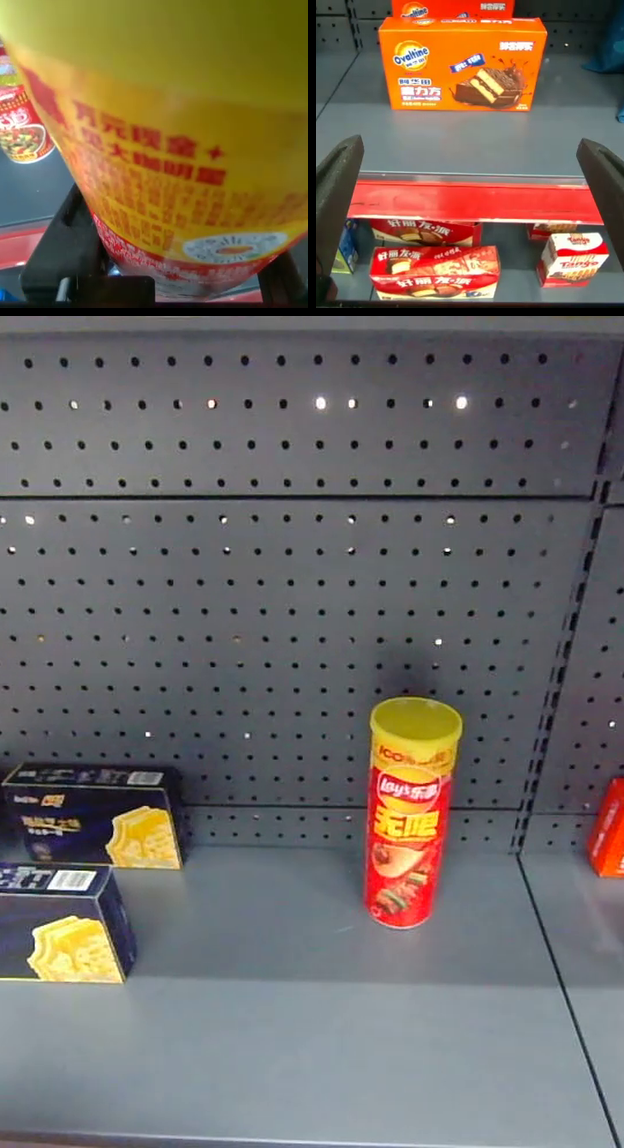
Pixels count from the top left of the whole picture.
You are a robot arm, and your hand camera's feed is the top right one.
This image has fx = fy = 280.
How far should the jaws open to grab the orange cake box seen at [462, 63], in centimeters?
10.8 cm

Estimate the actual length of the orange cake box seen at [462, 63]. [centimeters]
18.7 cm

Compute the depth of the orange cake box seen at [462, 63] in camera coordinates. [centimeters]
33.3 cm

